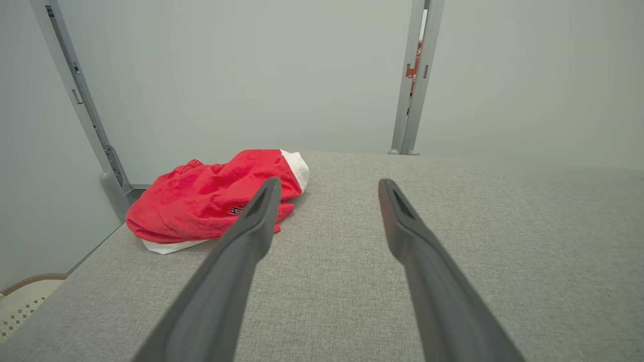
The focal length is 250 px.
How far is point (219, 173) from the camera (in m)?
0.336
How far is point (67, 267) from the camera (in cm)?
54.6
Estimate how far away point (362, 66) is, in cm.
69.2
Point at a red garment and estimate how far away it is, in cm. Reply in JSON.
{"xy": [188, 207], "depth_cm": 25.1}
